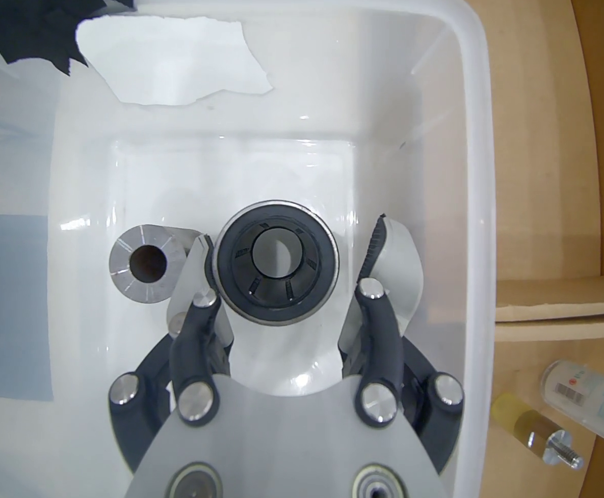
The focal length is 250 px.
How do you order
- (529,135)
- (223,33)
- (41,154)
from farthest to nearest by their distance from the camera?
(529,135), (41,154), (223,33)

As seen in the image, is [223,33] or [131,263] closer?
[223,33]

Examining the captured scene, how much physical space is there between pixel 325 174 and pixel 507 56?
0.180 meters

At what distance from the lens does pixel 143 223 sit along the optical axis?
0.160m

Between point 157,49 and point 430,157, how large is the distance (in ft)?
0.380

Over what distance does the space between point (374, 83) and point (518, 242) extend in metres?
0.164

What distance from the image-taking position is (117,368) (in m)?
0.163

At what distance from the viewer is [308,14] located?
2.89 inches

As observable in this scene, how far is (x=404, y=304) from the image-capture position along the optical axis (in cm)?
9.3

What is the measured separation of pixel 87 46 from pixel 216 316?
0.114m

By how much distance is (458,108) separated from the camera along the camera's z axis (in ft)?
0.252

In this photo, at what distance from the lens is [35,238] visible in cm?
15.1

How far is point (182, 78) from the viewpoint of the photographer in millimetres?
104

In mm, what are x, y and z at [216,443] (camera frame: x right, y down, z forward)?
(-18, 42, 52)

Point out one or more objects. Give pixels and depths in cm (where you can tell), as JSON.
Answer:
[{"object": "clear plastic bin", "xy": [478, 178]}, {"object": "metal sleeve", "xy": [145, 265], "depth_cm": 11.9}]

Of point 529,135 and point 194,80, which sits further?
point 529,135

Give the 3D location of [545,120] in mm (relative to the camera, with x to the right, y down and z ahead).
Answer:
(195, -102, 174)

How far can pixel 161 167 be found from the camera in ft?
0.522
